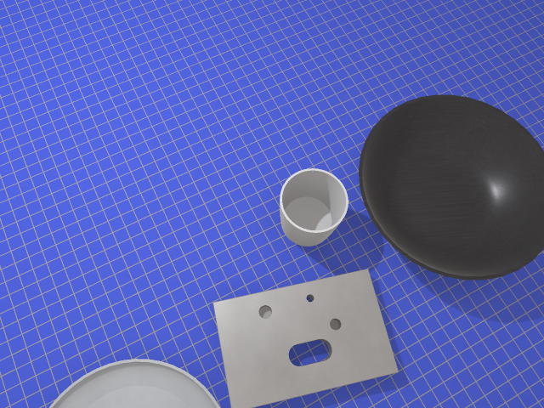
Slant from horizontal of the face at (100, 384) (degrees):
21
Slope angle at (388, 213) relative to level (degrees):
39
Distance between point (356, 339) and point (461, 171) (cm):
19.1
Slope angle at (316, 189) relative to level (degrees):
86
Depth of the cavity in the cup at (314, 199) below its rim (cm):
5.2
